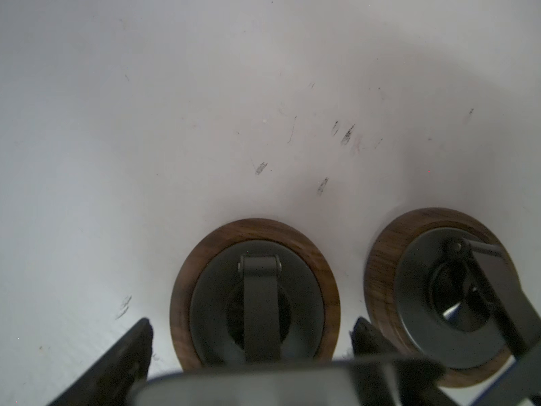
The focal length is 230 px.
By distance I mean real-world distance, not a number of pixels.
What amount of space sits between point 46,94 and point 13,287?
108 millimetres

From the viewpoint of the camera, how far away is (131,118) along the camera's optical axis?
0.134m

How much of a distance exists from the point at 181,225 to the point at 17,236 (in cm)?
9.2

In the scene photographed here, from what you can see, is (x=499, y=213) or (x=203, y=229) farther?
(x=499, y=213)

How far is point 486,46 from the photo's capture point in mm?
181

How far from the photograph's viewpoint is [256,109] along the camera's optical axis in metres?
0.147

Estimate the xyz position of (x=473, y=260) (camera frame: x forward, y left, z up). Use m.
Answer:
(0.126, -0.102, -0.027)

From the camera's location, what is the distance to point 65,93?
0.425 ft

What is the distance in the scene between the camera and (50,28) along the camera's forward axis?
0.437 feet

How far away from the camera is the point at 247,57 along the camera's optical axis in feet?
0.496

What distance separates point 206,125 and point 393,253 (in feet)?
0.437

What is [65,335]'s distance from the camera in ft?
0.375

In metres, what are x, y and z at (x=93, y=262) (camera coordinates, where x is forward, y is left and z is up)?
(0.121, 0.101, -0.031)

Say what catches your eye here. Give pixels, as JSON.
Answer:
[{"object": "wood-based stand", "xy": [255, 282]}]

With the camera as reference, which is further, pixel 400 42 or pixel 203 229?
pixel 400 42

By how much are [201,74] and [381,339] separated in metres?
0.161

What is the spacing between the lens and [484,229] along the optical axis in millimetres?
152
